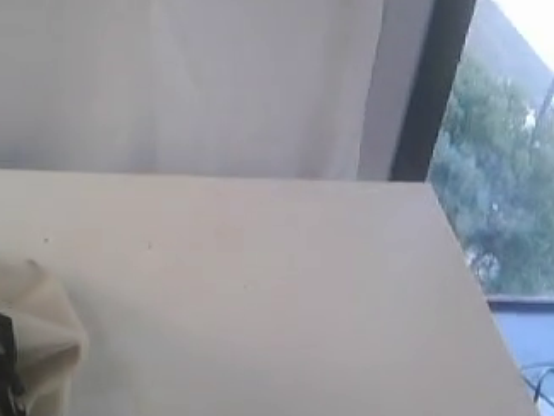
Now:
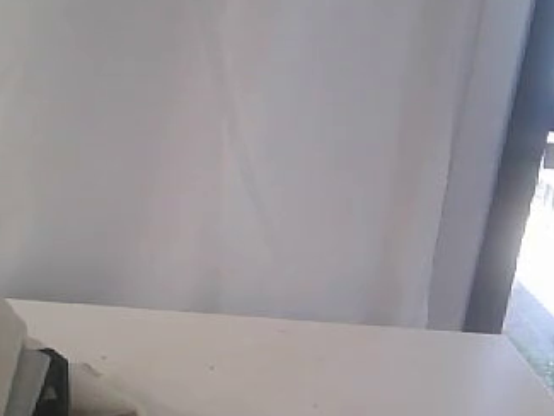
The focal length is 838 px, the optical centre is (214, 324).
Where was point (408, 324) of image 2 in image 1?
[339, 175]
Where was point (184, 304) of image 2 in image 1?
[120, 159]
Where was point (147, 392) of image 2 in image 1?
[89, 280]
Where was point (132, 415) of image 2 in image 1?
[75, 348]
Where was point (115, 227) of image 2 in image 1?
[43, 87]
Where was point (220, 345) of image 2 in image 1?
[157, 214]
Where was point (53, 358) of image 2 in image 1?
out of view
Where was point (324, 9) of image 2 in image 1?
out of view
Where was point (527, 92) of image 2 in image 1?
out of view
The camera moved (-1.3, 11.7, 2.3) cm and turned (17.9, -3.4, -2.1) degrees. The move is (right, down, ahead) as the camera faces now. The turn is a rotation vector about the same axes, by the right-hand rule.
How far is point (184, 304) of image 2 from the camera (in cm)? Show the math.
Match in image 1: (120, 159)
Lens distortion: small
With the camera's turn undone = (120, 159) rotated by (-17.9, 3.4, 2.1) degrees = (173, 421)
Shift in y = 421 - 304 = 117 px
Pixels from centre = 421 - 324 = 97 px
Depth = (focal length * move down - pixels from centre * move ahead) / shift = (838 * 11.7 - 97 * 2.3) / 117 = (9804.6 - 223.1) / 117 = 9581.5 / 117 = 81.9 cm
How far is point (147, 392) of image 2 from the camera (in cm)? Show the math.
Match in image 1: (89, 280)
Lens distortion: small
With the camera's turn undone = (89, 280) rotated by (-17.9, 3.4, 2.1) degrees = (133, 542)
Shift in y = 542 - 392 = 150 px
Pixels from centre = 542 - 324 = 218 px
Depth = (focal length * move down - pixels from centre * move ahead) / shift = (838 * 11.7 - 218 * 2.3) / 150 = (9804.6 - 501.4) / 150 = 9303.2 / 150 = 62.0 cm
